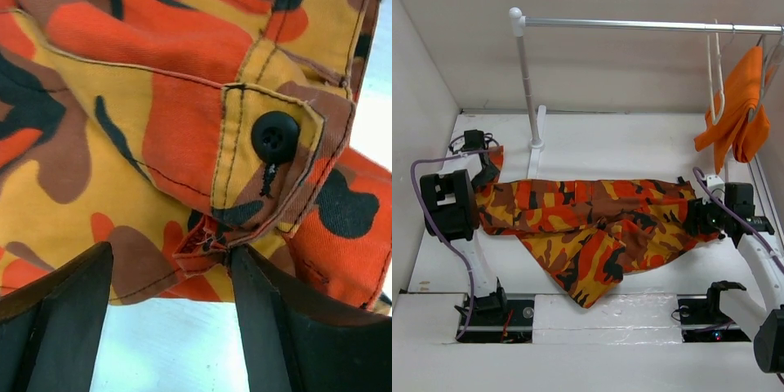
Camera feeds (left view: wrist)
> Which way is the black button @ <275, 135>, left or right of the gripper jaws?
Going by the photo, right.
